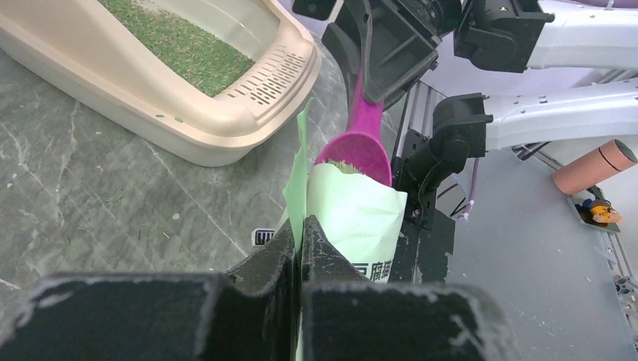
How far into the scene is point column 453, row 107, counting from the camera, in inches? Answer: 17.3 in.
I'd like to know which is nearer the camera: point column 163, row 129 or point column 260, row 71. Answer: Point column 163, row 129.
How far from the camera would you say point column 58, row 235 is, in inches? Answer: 11.4 in.
Camera distance of point column 129, row 24, in inches? Answer: 17.8 in.
Calculate the distance from point column 163, row 129 to point column 221, row 239. In inches, please. Answer: 5.0 in.
